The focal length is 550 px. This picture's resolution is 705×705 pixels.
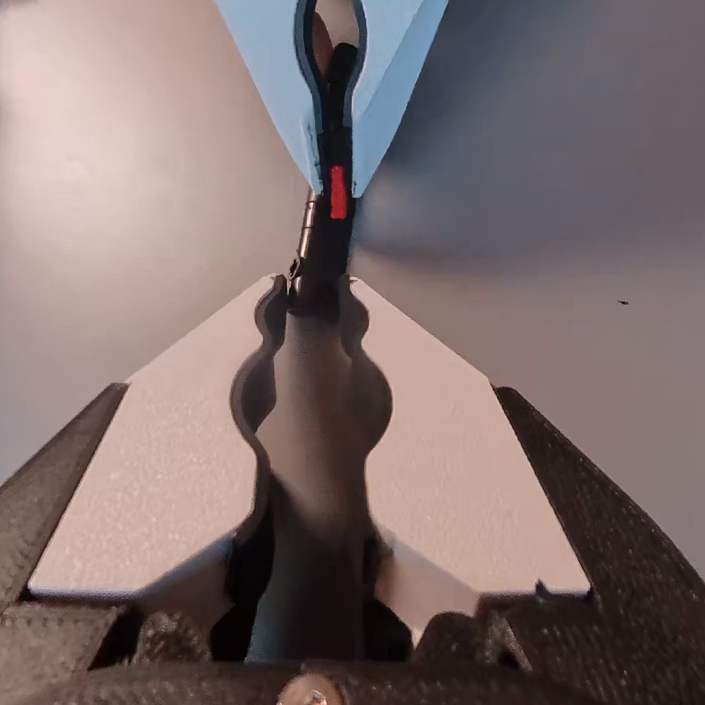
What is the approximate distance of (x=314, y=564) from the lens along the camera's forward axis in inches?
5.46

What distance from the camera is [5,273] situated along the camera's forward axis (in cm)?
16.3

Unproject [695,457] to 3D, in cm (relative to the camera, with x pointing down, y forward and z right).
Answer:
(2.5, 14.2, 8.3)

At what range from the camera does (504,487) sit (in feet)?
0.261

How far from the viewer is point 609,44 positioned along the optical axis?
175 millimetres

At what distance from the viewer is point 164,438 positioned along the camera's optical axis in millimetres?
83

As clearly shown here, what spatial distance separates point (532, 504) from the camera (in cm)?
7.7

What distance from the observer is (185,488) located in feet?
0.248

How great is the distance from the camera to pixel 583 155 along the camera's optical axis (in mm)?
165

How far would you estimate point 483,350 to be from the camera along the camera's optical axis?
0.151 metres
